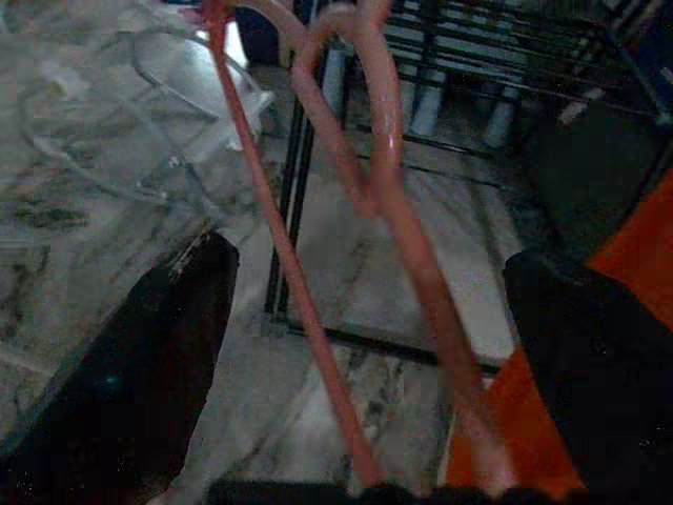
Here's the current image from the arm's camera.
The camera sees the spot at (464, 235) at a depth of 1.13 metres.
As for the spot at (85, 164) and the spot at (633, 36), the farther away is the spot at (85, 164).
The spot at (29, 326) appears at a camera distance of 0.79 metres.
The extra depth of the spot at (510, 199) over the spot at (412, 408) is 0.42 metres.
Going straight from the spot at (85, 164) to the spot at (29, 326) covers 0.46 metres.
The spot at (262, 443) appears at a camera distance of 0.73 metres.
